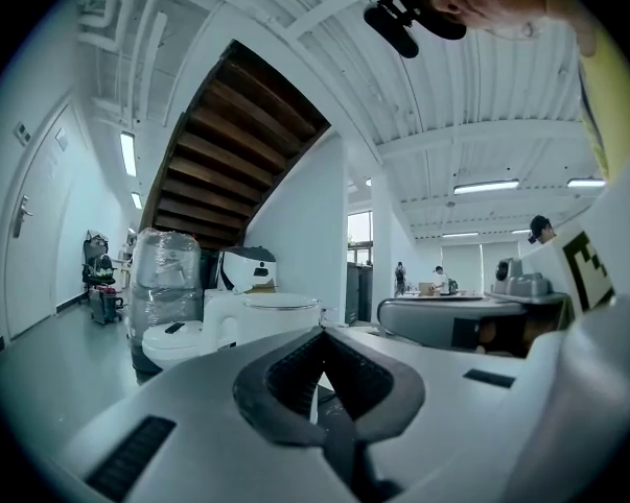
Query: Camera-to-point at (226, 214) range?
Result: 2.13 m
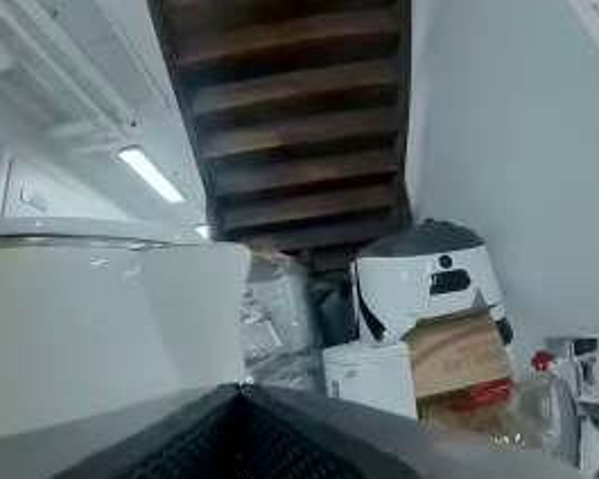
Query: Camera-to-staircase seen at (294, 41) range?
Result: 1.59 m
